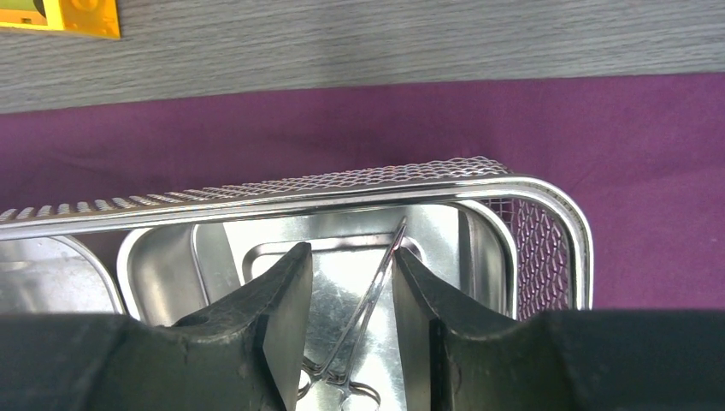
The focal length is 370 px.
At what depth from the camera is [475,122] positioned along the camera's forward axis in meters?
0.167

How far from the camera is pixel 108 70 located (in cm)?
17.7

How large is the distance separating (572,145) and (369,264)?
0.109 meters

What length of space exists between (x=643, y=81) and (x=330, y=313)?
0.592ft

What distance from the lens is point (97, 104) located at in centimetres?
18.3

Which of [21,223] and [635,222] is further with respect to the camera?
[635,222]

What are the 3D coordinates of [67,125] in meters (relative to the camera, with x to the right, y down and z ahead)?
(-0.148, -0.043, 0.187)

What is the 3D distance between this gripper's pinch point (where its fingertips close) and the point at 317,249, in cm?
4.3

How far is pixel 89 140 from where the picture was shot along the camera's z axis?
18.8 cm

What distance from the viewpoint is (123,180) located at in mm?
193

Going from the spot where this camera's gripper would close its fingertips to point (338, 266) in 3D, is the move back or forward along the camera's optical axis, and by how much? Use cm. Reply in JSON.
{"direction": "forward", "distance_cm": 4.0}

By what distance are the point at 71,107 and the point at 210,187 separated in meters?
0.080

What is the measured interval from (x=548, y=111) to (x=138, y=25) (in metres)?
0.191

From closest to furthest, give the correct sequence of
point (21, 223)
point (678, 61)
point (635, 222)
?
1. point (21, 223)
2. point (678, 61)
3. point (635, 222)

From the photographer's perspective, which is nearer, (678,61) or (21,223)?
(21,223)

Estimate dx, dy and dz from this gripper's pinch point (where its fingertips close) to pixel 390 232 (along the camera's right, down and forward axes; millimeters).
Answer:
(19, -7, 32)

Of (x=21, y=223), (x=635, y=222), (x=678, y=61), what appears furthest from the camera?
(x=635, y=222)

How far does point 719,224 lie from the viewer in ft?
0.558

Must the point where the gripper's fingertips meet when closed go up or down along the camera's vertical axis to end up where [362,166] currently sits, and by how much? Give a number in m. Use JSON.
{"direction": "up", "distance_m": 0.039}

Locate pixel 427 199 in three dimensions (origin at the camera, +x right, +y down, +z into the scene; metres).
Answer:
(0.021, -0.003, 0.111)

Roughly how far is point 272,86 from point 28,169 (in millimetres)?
143

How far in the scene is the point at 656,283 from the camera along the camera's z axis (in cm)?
18.1

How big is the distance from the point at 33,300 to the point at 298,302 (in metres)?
0.209

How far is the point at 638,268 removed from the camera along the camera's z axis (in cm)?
18.0

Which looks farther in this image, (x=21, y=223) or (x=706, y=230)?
(x=706, y=230)

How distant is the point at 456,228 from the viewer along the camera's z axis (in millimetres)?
178

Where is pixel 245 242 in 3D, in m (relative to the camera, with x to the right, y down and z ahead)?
(-0.058, 0.017, 0.192)
